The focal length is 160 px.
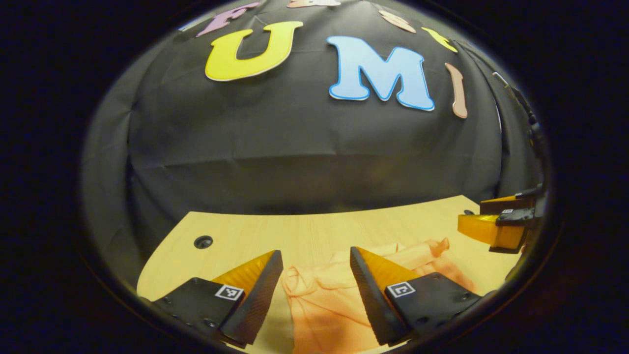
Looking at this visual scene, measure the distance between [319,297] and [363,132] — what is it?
1.523 ft

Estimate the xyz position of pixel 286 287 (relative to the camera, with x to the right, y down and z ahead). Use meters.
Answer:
(-0.052, 0.222, 0.223)

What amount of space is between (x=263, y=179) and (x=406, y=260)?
44.7cm

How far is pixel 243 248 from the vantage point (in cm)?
31.1

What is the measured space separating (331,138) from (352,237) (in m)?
0.303

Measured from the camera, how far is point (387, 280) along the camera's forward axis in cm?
7.5

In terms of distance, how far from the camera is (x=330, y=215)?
444mm

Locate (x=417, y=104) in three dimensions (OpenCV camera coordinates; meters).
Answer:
(0.336, -0.281, 0.375)

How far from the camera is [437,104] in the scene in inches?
14.45

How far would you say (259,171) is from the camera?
0.448 metres

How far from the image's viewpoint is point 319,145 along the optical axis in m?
0.429

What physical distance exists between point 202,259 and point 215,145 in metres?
0.375

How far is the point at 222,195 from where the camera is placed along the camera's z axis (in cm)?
47.4

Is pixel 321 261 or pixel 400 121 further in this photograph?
pixel 400 121

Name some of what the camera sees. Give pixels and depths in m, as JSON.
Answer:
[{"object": "wooden counter", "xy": [304, 236], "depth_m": 0.364}]

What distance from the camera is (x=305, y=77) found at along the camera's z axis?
364 mm

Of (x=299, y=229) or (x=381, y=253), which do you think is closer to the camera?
(x=381, y=253)

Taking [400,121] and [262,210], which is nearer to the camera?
[400,121]
